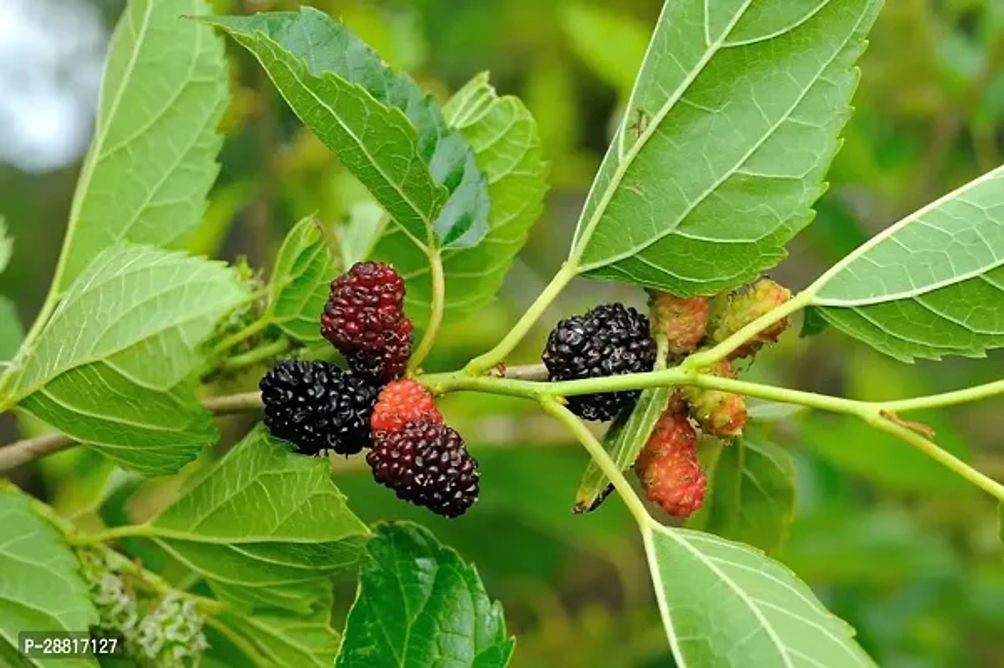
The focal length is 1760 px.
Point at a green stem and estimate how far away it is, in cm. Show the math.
Location: (747, 333)
Opposite edges: (687, 368), (814, 291)
Apparent size = sqrt((814 - 687)**2 + (368 - 291)**2) = 149 px
True size ~ 2.4 cm
Depth = focal length * true size / apparent size = 1760 * 2.4 / 149 = 28.3 cm
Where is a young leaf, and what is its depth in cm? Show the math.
Location: (373, 124)
Opposite edges: (259, 14), (483, 234)
Apparent size = sqrt((483 - 259)**2 + (234 - 14)**2) = 314 px
True size ~ 5.0 cm
Depth = focal length * true size / apparent size = 1760 * 5.0 / 314 = 28.0 cm
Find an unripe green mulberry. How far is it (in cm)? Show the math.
Location: (747, 314)
Opposite edges: (714, 343), (785, 288)
Apparent size = sqrt((785 - 714)**2 + (343 - 288)**2) = 90 px
True size ~ 1.5 cm
Depth = focal length * true size / apparent size = 1760 * 1.5 / 90 = 29.3 cm
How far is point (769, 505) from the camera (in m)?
0.344
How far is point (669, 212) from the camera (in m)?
0.284
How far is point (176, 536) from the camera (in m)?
0.310
